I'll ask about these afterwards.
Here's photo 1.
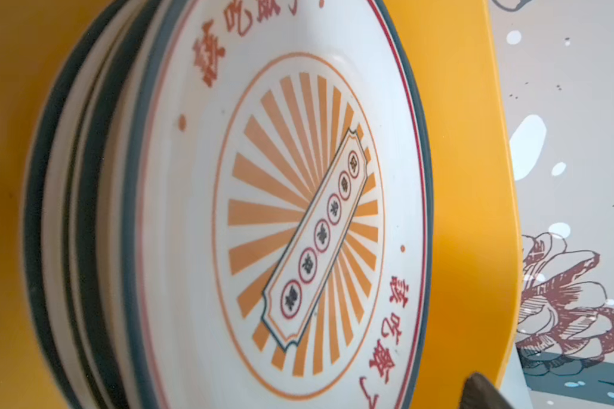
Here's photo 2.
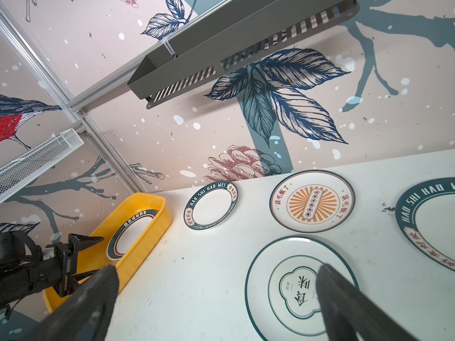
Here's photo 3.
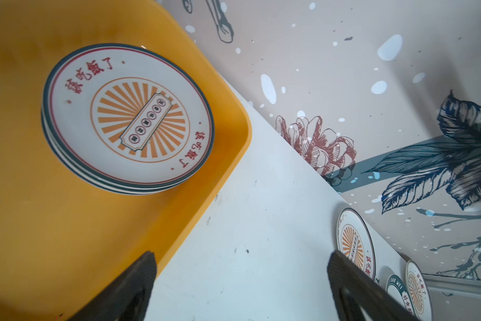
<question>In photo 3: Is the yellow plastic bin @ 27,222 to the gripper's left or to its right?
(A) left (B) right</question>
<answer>(A) left</answer>
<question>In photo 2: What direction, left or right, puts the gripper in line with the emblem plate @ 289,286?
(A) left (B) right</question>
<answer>(B) right</answer>
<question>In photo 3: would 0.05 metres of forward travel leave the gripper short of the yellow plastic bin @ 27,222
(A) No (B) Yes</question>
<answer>(B) Yes</answer>
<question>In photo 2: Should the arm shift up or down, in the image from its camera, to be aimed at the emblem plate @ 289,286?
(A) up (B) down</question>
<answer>(B) down</answer>
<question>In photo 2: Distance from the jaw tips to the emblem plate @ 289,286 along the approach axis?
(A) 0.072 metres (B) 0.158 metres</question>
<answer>(B) 0.158 metres</answer>
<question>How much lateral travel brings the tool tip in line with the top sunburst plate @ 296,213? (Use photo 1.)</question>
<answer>0.007 metres left</answer>
